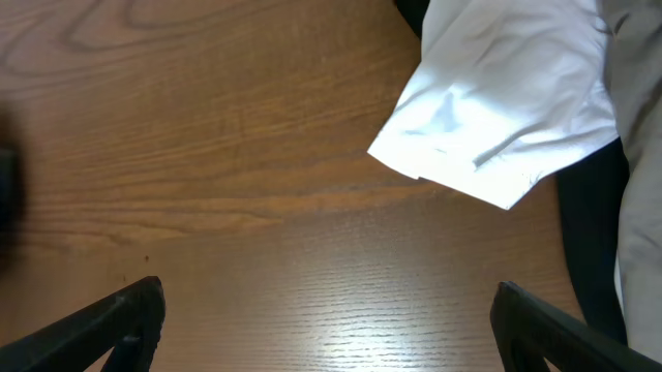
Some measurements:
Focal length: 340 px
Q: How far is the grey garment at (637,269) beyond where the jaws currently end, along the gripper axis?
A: approx. 0.083 m
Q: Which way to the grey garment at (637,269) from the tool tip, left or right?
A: right
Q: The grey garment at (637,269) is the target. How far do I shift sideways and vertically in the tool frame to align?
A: right 0.177 m and down 0.052 m
